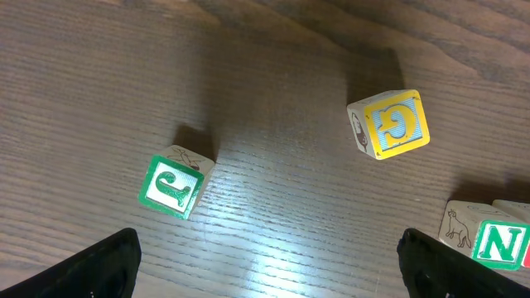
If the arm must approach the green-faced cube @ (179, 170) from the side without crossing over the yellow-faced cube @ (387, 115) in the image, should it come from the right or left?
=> left
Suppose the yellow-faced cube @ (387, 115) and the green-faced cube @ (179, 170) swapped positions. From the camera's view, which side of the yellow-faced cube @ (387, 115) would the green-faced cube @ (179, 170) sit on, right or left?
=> right
